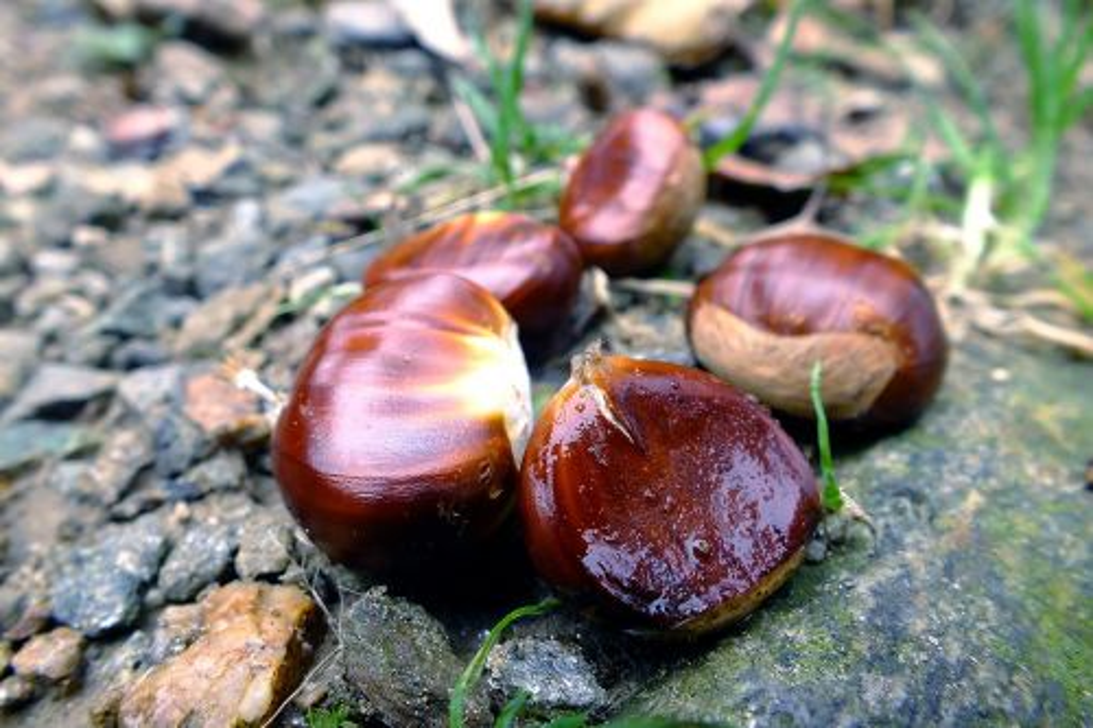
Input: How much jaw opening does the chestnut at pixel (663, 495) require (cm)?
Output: about 2.8 centimeters
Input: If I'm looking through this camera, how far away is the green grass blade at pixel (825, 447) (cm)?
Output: about 14.9 centimeters
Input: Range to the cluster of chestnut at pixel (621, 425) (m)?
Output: about 0.136 meters
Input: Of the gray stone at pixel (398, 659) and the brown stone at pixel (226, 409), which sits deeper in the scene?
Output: the brown stone
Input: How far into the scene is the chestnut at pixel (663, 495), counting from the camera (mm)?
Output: about 137 millimeters
